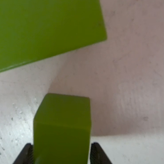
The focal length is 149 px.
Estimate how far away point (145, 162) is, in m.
0.11
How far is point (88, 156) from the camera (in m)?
0.08
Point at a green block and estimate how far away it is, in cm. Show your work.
Pixel: (61, 118)
Edges: (33, 146), (89, 147)
Apparent span = √((89 - 33)² + (147 - 146)²) = 56 px
Real span ≈ 2.9 cm
Distance from the camera = focal length × real span / apparent span = 149 × 2.9 / 56 = 7.7 cm
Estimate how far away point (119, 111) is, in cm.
10.0
